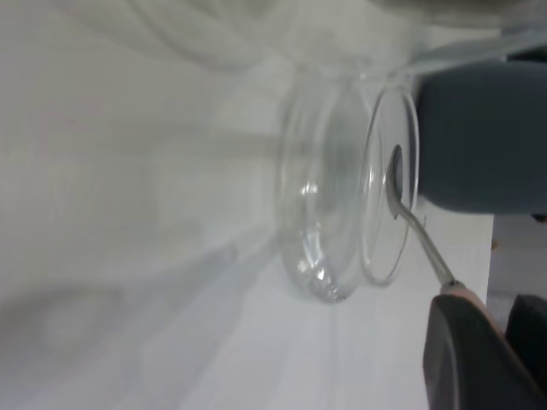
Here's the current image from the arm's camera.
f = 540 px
1. Estimate the camera's range to the grey cup at x=484, y=137.
The depth is 11.2 inches.
2. Estimate the camera's range to the lid at x=384, y=251.
The depth is 11.5 inches.
3. Estimate the camera's range to the surface at x=313, y=321.
The depth is 8.3 inches.
4. Estimate the camera's range to the surface at x=11, y=78.
The depth is 3.5 inches.
5. Estimate the camera's range to the surface at x=222, y=247.
The depth is 5.8 inches.
6. Estimate the camera's range to the surface at x=150, y=258.
The depth is 4.8 inches.
7. How far is the lid at x=384, y=251 located from the grey cup at x=484, y=137?
Close to 3.1 inches.
